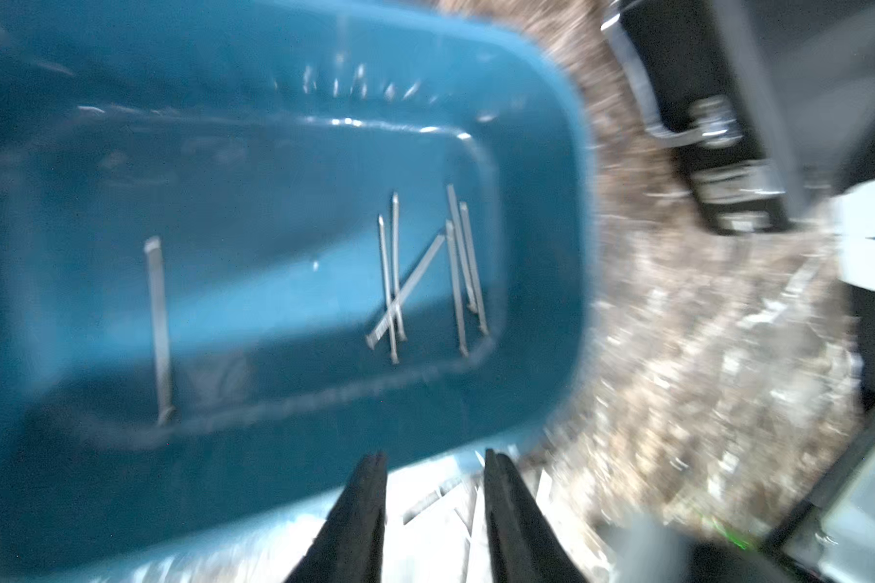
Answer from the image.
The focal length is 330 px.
To be level with the storage box at 230,167, the gripper must still advance 99 millimeters.
To bring the jaws onto the lone nail at 158,327 vertically in the wrist view, the gripper should travel 4 millimeters up.
The remaining forward travel before the fingers are even with the lone nail at 158,327 is 61 millimeters.
For the TCP to aim directly at the storage box at 230,167, the required in-plane correction is 97 millimeters left and 64 millimeters up.
Laterally, the lone nail at 158,327 lies away from the gripper tips by 126 millimeters left.
